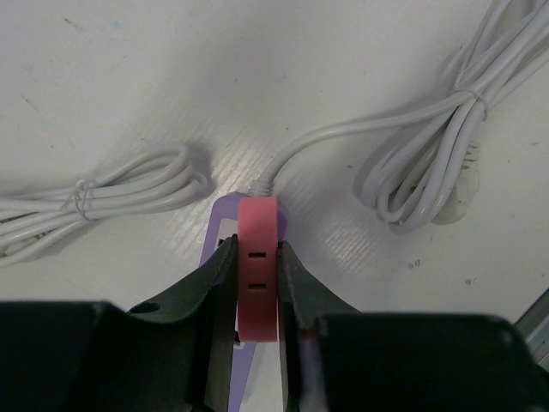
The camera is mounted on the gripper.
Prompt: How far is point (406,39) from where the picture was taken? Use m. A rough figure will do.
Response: 0.22 meters

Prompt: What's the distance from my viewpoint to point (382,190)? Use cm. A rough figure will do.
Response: 22 centimeters

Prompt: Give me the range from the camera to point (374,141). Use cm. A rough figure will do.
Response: 23 centimeters

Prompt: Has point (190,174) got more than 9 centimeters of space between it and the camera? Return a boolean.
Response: True

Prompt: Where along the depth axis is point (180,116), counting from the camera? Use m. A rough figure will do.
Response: 0.24 meters

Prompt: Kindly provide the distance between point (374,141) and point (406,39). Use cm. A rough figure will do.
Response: 7 centimeters

